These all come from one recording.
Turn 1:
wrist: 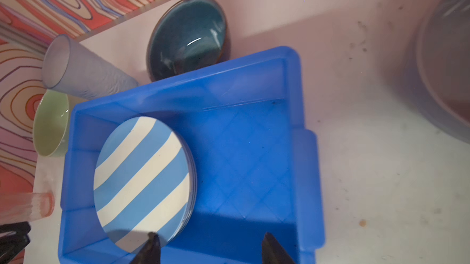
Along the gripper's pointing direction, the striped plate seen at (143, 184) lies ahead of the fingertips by seventeen centimetres.
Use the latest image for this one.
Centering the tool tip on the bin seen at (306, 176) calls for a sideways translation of eight centimetres right.
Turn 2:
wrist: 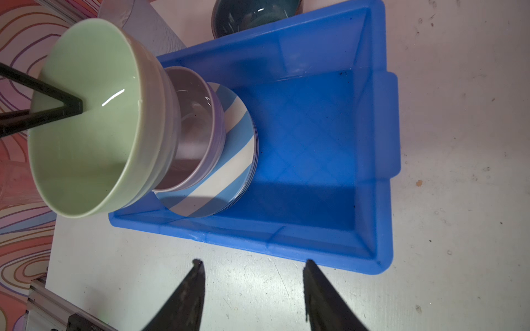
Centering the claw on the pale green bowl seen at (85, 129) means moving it nineteen centimetres left and three centimetres up.
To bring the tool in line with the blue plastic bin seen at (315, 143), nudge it right.
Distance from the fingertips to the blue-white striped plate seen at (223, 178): nineteen centimetres.
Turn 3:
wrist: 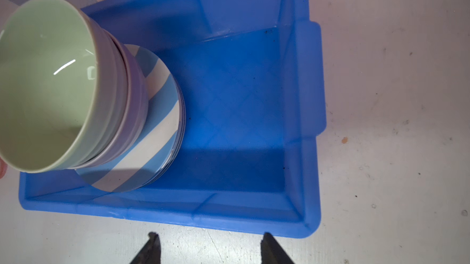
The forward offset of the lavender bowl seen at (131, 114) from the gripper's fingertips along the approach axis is thirteen centimetres.
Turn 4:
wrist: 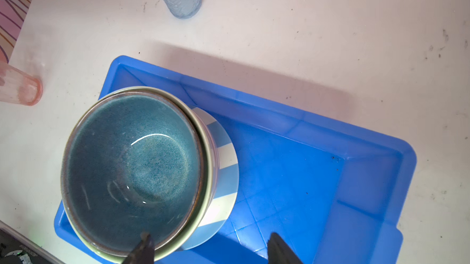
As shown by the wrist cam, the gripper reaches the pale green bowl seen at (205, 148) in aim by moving up.
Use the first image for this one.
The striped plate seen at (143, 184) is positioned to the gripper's left.
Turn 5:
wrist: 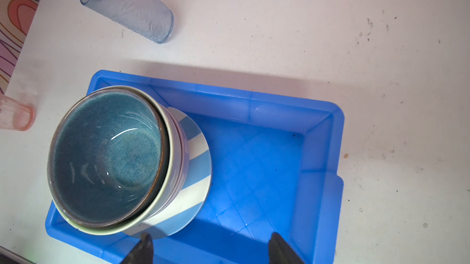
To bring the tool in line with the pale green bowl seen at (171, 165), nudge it left.
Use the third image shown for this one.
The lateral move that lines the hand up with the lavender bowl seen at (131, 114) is eight centimetres left.
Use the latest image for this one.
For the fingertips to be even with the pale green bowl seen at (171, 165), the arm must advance nine centimetres.
